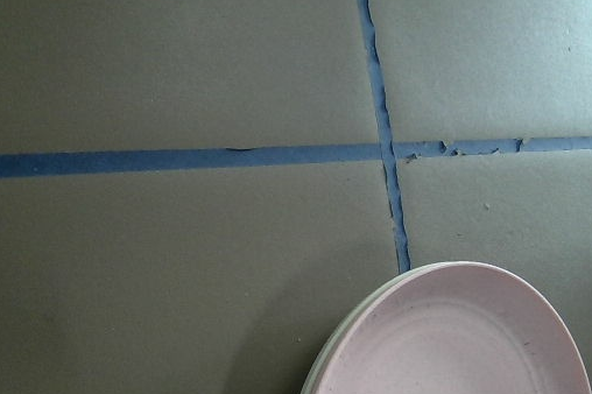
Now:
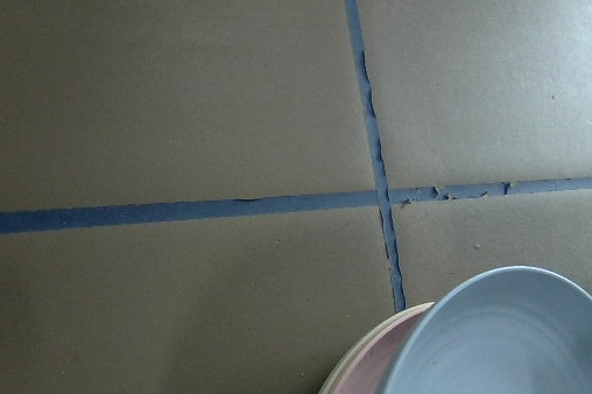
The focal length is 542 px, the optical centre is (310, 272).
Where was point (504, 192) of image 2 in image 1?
[516, 150]
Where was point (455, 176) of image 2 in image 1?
[464, 131]
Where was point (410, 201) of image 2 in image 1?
[417, 156]
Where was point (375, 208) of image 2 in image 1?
[379, 162]
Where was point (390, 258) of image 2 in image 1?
[395, 216]
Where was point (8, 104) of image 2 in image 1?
out of view
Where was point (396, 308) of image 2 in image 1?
[400, 271]
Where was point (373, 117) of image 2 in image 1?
[377, 63]
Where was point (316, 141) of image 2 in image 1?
[315, 88]
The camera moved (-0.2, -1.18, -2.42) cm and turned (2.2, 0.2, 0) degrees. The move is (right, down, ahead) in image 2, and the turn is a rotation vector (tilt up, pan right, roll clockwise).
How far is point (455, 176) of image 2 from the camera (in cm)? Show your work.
In image 1: (464, 131)
Lens distortion: small
With the camera's turn undone = (464, 131) rotated by (-2.2, -0.2, 0) degrees = (461, 153)
Parallax in y = 153 - 176 = -23 px
Pixels from centre = 153 - 272 = -119 px
Depth = (focal length * move down - pixels from centre * move ahead) / parallax = (542 * (-1.18) - (-119) * (-2.42)) / (-23) = (-639.56 - 287.98) / (-23) = -927.54 / (-23) = 40.3 cm
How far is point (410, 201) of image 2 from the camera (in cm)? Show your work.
In image 1: (417, 156)
Lens distortion: small
With the camera's turn undone = (417, 156) rotated by (-2.2, -0.2, 0) degrees = (414, 178)
Parallax in y = 178 - 201 = -23 px
Pixels from centre = 178 - 272 = -94 px
Depth = (focal length * move down - pixels from centre * move ahead) / parallax = (542 * (-1.18) - (-94) * (-2.42)) / (-23) = (-639.56 - 227.48) / (-23) = -867.04 / (-23) = 37.7 cm
